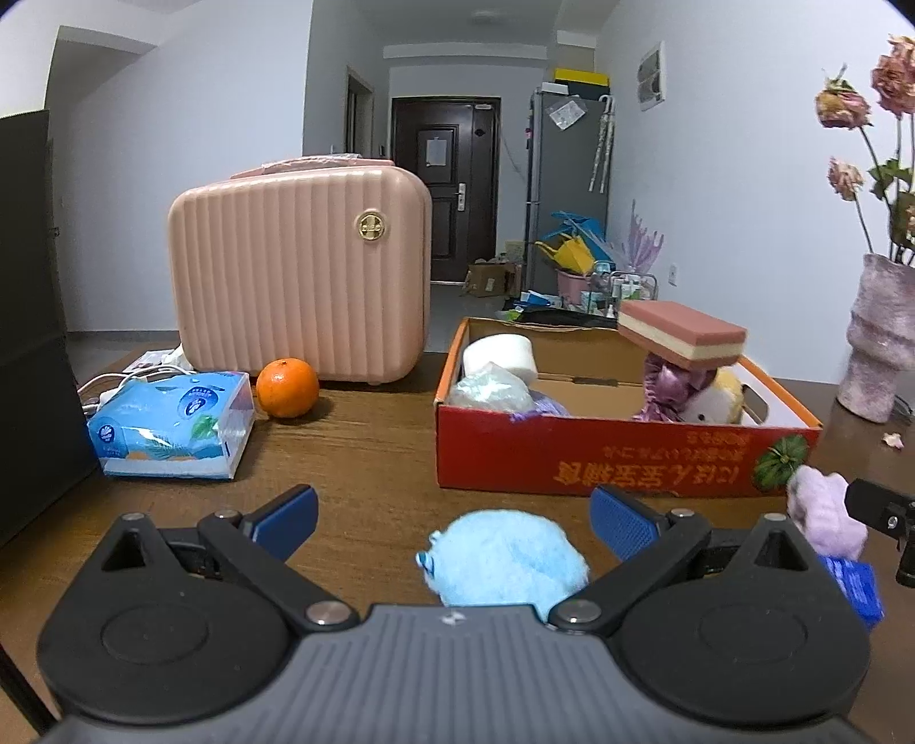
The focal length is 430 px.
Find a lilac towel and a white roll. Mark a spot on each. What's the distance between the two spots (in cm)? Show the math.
Lilac towel: pixel (672, 386), depth ≈ 31.2 cm
White roll: pixel (506, 349), depth ≈ 33.9 cm
Gap across the image ≈ 13.5 cm
Depth gap = 33.9 - 31.2 = 2.7 cm
Total distance = √(gap across the image² + depth gap²) = √(13.5² + 2.7²) = 13.8 cm
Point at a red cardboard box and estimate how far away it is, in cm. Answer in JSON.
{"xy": [589, 368], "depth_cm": 49.7}
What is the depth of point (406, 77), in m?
3.76
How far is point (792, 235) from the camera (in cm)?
84.3
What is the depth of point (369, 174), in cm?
36.9
